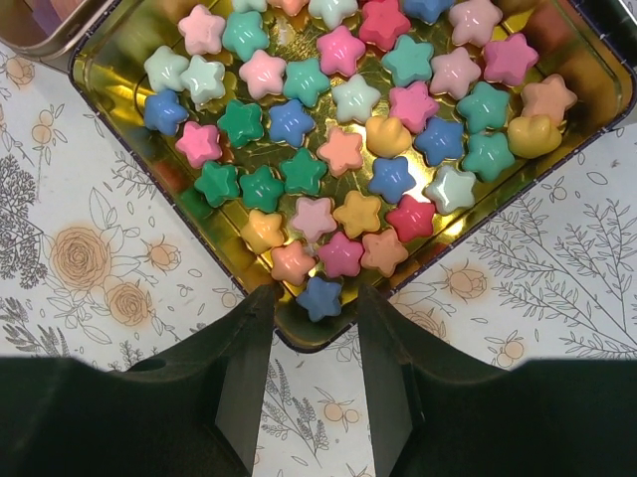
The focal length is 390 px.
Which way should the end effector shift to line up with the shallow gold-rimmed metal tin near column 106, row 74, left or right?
left
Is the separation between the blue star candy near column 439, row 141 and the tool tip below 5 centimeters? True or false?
false
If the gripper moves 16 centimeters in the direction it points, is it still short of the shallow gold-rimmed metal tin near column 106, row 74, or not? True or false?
false
